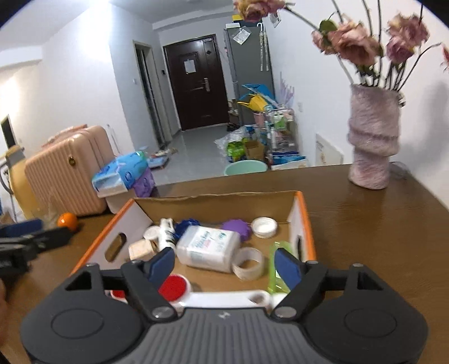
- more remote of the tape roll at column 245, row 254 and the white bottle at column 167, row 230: white bottle
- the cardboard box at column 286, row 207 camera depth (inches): 13.8
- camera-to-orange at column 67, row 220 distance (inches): 17.2
